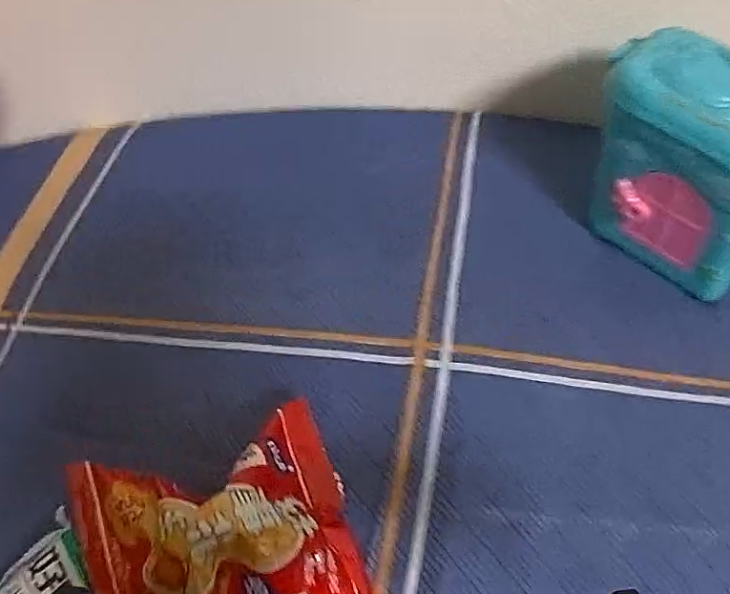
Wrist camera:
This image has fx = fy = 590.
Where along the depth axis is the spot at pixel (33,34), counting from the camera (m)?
That's 0.293 metres.
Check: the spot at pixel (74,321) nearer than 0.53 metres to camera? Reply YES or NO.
YES
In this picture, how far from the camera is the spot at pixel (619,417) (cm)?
I'd say 19.4 centimetres.
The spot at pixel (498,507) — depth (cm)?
Maybe 17.9 centimetres.
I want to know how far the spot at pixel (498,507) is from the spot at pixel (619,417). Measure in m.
About 0.057 metres.
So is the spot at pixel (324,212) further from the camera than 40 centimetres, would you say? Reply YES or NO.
NO
